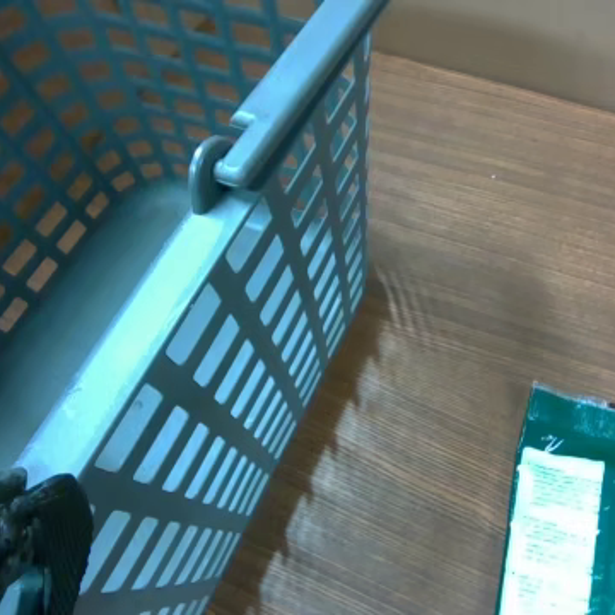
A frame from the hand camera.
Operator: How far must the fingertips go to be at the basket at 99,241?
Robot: 0.438 meters.
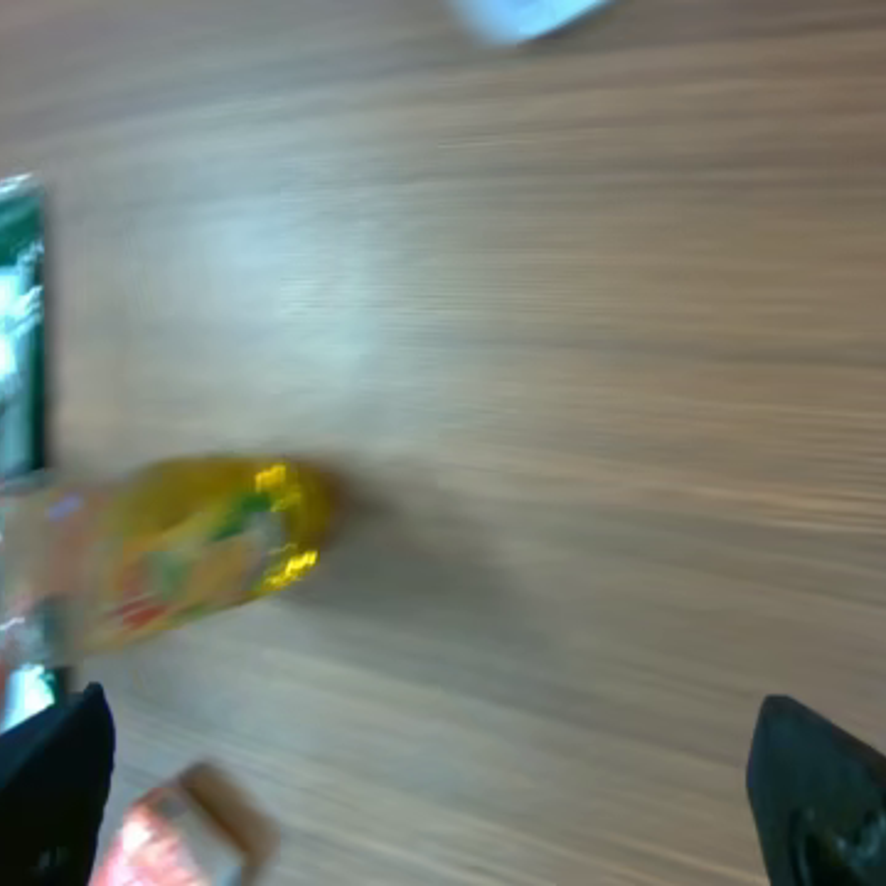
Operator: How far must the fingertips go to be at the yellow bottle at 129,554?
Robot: 0.175 meters.
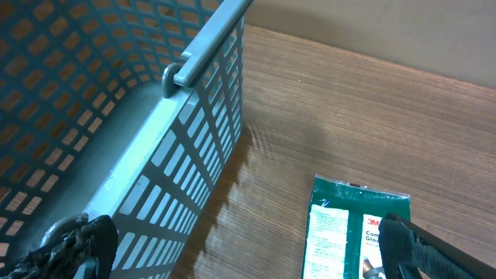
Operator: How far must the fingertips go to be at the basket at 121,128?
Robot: 0.417 meters.
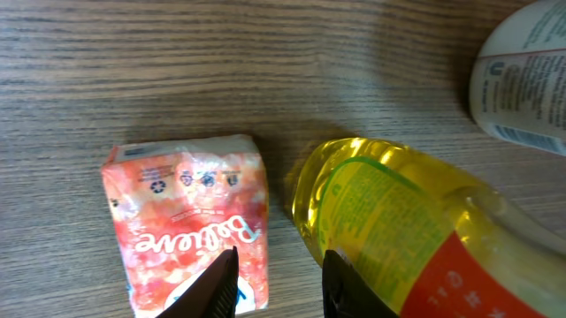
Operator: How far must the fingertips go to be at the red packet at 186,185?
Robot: 0.041 meters.
